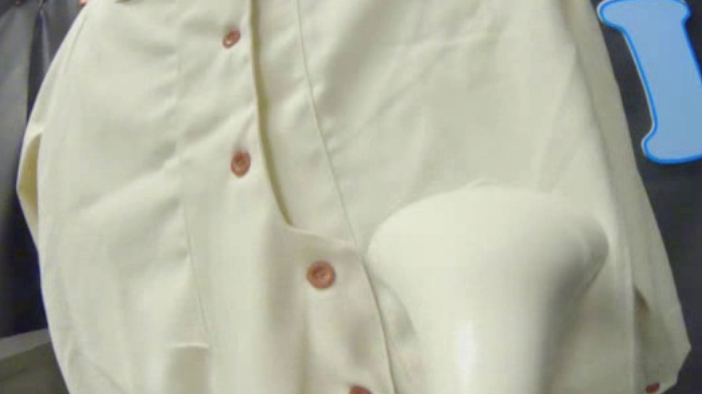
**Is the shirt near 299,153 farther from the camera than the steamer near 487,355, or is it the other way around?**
the shirt

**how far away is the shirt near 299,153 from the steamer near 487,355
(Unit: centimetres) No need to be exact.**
roughly 15 cm

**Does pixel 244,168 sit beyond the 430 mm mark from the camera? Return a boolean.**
false

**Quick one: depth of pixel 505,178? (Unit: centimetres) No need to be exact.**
roughly 20 cm

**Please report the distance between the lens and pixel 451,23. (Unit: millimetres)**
roughly 224 mm

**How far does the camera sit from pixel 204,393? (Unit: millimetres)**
roughly 227 mm

